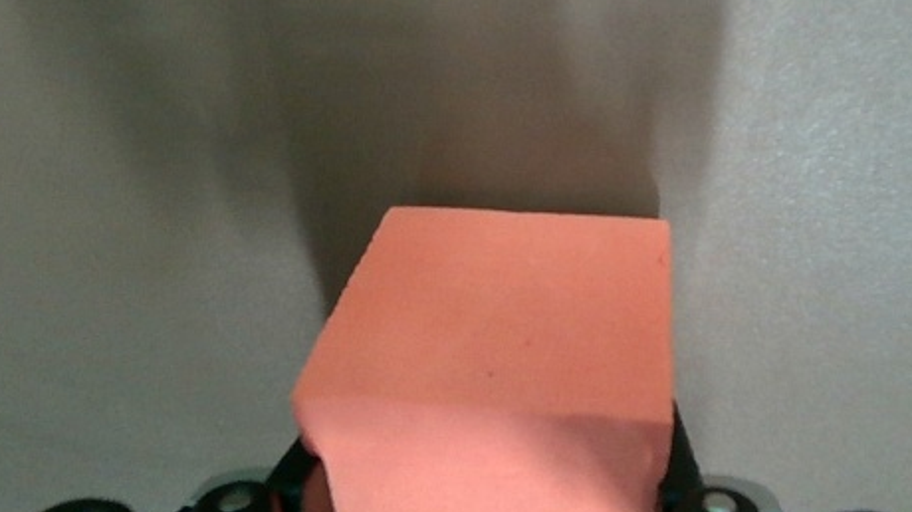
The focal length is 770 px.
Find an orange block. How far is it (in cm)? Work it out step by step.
Pixel: (484, 395)
Edges: (298, 421), (671, 421)
Span in pixels = 671 − 298 = 373 px
True span ≈ 5.9 cm
Distance = focal length × true span / span in pixels = 770 × 5.9 / 373 = 12.2 cm
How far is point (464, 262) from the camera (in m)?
0.148
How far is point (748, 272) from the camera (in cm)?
17.4
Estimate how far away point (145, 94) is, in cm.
16.9
